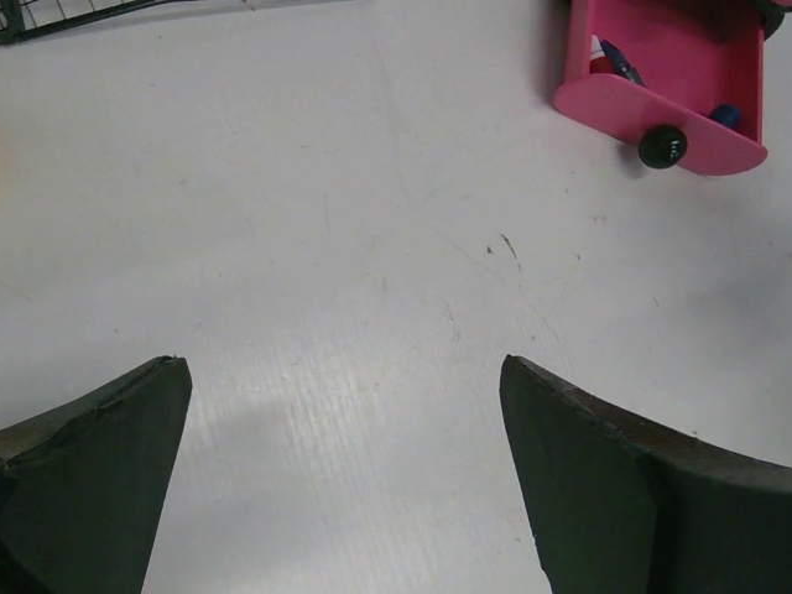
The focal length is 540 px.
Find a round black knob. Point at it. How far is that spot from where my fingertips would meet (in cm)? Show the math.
Where the fingertips would meet: pixel (342, 369), depth: about 14.9 cm
Round black knob: pixel (662, 145), depth: about 37.4 cm
Ahead = object depth - fingertip depth = 37.4 - 14.9 = 22.5 cm
Right of the fingertips: about 22.3 cm
Down from the fingertips: about -12.9 cm
Total distance = sqrt(ahead^2 + right^2 + down^2) = sqrt(22.5^2 + 22.3^2 + (-12.9)^2) = 34.2 cm
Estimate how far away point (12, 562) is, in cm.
7.2
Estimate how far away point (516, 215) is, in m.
0.350
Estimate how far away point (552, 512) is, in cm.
11.0
